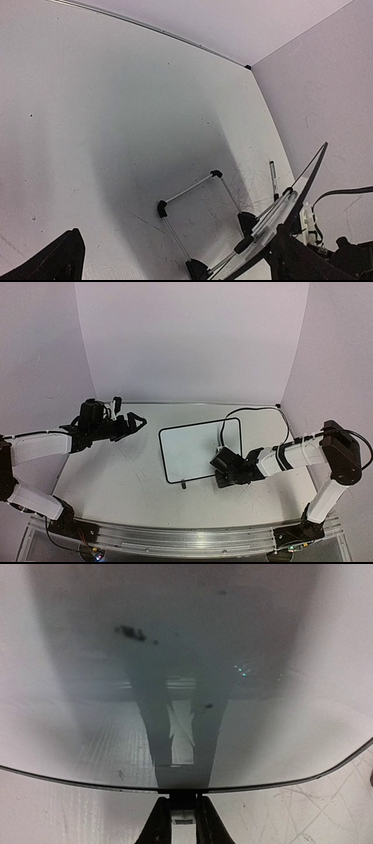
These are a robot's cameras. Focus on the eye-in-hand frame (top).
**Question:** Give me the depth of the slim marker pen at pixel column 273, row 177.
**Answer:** 62 centimetres.

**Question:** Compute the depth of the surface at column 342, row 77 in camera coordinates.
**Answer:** 63 centimetres.

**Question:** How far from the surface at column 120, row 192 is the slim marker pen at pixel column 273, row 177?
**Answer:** 47 centimetres.

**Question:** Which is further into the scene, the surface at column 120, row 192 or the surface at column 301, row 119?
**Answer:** The surface at column 301, row 119.

